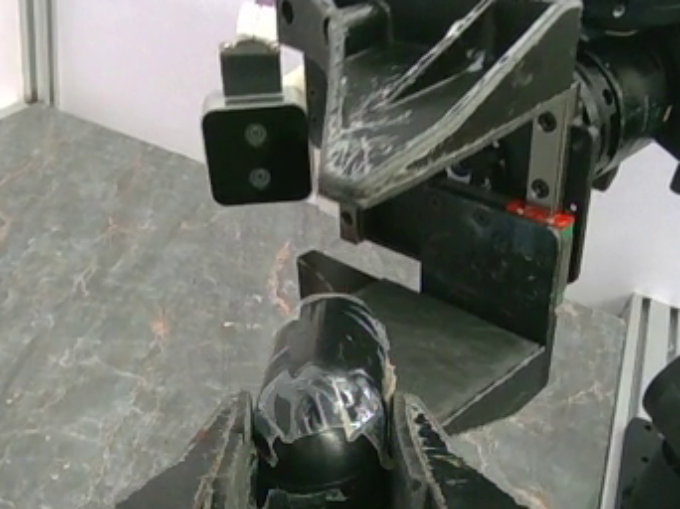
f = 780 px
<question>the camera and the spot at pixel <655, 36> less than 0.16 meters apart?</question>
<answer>no</answer>
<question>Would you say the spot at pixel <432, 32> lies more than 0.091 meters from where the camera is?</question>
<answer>yes</answer>
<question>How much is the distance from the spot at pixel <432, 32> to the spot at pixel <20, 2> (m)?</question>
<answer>0.807 meters</answer>
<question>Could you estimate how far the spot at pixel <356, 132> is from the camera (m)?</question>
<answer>0.176 meters</answer>
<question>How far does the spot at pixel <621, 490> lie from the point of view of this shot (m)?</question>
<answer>0.566 meters</answer>
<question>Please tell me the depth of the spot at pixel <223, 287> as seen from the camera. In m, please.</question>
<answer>0.694 meters</answer>
